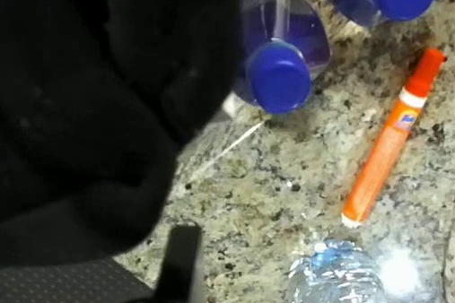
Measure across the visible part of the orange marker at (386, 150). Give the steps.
Real span: about 13.0 cm
Endpoints: (347, 226), (438, 50)
Span in the image = sqrt((438 - 347)^2 + (226 - 50)^2) = 198 px
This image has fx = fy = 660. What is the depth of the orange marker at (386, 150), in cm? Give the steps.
Distance from the camera = focal length * real span / span in the image = 660 * 13.0 / 198 = 43.3 cm
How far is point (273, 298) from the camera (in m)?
0.498
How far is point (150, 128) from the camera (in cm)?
13.9
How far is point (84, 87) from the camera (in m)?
0.135
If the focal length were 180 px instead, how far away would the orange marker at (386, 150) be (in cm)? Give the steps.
Distance from the camera = focal length * real span / span in the image = 180 * 13.0 / 198 = 11.8 cm
